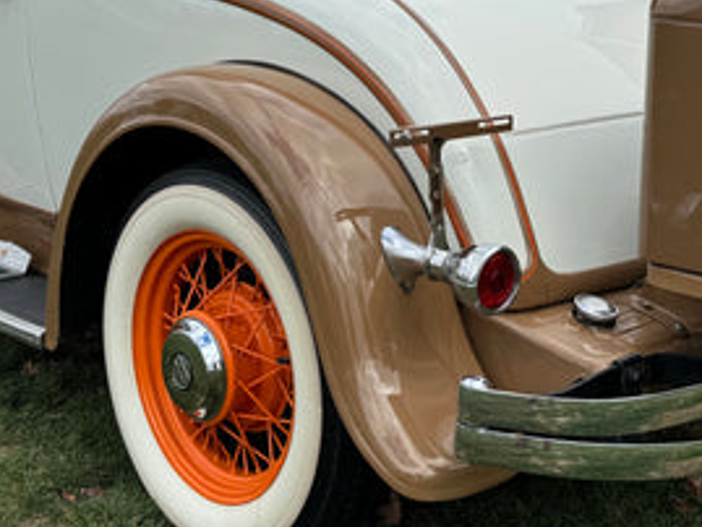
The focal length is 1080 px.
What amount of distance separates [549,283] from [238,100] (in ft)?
2.48

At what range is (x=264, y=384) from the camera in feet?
8.10

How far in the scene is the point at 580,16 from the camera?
2.64 meters

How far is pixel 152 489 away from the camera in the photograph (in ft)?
8.75

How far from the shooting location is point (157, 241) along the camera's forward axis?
257 centimetres

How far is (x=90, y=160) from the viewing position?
8.64 feet

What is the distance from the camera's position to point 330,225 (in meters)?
2.11

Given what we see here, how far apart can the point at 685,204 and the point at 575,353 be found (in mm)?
348

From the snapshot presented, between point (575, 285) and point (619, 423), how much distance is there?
42cm

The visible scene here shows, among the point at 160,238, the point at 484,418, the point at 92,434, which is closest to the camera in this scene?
the point at 484,418

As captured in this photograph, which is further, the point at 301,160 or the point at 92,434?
the point at 92,434

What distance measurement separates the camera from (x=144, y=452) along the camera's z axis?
2.71 metres

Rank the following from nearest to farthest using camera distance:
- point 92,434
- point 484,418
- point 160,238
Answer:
point 484,418 < point 160,238 < point 92,434

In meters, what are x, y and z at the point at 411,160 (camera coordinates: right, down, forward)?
(0.13, -0.22, 2.26)

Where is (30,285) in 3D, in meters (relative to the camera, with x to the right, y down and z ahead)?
(-0.96, 0.06, 3.25)

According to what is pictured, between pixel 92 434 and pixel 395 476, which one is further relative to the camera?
pixel 92 434

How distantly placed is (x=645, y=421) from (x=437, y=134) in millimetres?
622

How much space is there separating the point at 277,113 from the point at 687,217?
0.85 meters

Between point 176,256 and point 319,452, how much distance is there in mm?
651

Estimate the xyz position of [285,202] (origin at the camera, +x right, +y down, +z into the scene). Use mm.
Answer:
(-129, -123, 2140)

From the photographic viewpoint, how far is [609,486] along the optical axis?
292 cm

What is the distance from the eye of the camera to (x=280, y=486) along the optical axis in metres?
2.35

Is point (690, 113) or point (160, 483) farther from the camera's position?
point (160, 483)
